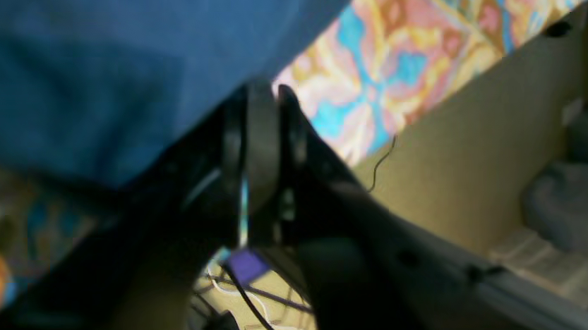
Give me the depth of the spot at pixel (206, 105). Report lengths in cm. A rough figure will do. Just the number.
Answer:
10
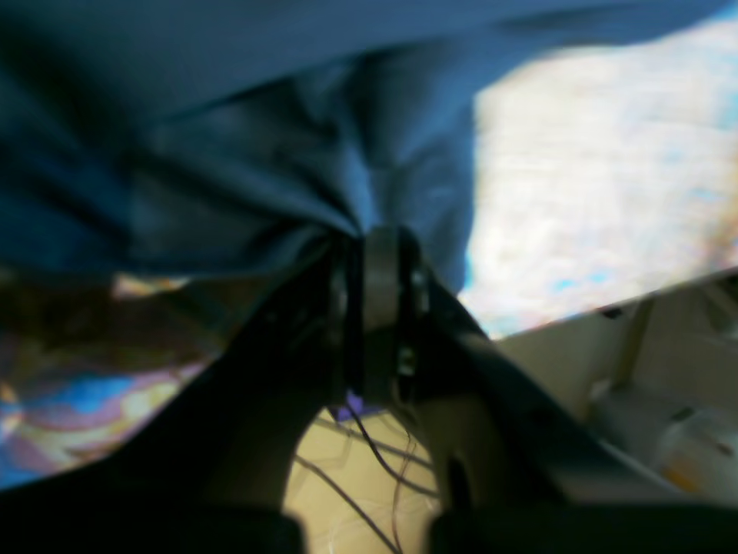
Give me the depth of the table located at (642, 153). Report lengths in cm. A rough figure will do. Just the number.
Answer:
20
